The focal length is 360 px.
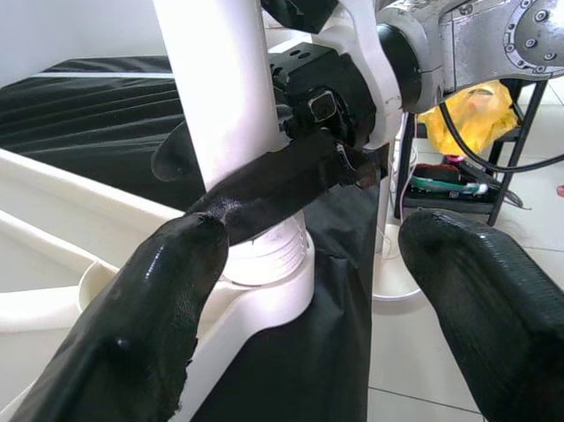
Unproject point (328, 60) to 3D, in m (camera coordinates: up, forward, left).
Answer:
(0.067, 0.162, -0.021)

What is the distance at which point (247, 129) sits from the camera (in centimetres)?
15.7

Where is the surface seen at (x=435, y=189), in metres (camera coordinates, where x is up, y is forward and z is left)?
(0.061, 1.018, -0.432)

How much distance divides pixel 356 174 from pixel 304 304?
0.143 m

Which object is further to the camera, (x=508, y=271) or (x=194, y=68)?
(x=194, y=68)

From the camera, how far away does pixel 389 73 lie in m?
0.170

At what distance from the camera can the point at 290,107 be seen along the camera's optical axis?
168 millimetres

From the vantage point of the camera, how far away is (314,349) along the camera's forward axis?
25.5 centimetres

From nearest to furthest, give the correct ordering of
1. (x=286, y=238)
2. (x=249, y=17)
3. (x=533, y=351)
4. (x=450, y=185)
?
(x=533, y=351) → (x=249, y=17) → (x=286, y=238) → (x=450, y=185)

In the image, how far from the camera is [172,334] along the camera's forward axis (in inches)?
2.67

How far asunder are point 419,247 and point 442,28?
0.484 ft

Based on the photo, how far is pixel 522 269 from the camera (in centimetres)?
6.3

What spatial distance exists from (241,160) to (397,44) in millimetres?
99

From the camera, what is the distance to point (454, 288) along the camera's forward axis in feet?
0.253

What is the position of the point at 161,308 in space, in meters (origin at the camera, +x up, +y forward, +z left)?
(-0.017, 0.064, 0.021)

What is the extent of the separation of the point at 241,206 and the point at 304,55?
0.079 m

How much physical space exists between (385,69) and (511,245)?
4.83 inches

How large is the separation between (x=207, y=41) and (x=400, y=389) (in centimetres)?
85.8

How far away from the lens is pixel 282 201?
146mm

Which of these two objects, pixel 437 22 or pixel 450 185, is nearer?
pixel 437 22

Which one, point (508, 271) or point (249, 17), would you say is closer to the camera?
point (508, 271)

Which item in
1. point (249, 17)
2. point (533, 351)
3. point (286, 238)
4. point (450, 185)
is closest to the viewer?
point (533, 351)

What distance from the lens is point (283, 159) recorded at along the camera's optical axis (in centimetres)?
14.8
